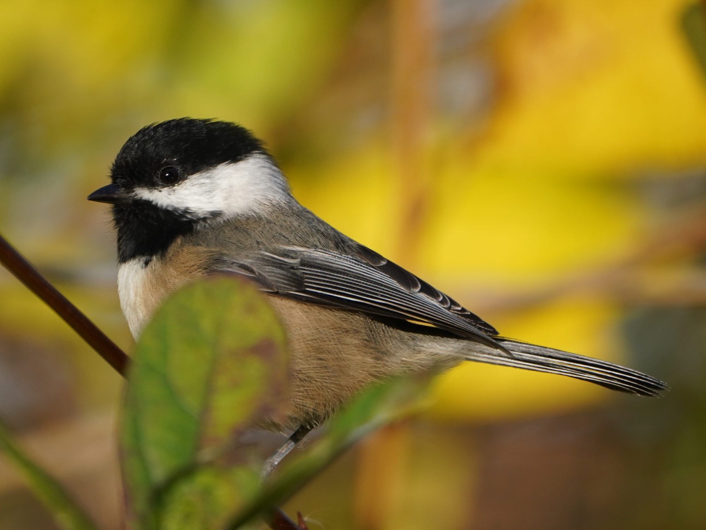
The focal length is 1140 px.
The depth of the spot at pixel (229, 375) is 14 cm.
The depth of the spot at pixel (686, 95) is 23 cm.
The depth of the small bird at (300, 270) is 23 cm.
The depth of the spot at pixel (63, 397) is 28 cm.
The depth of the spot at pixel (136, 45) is 25 cm.
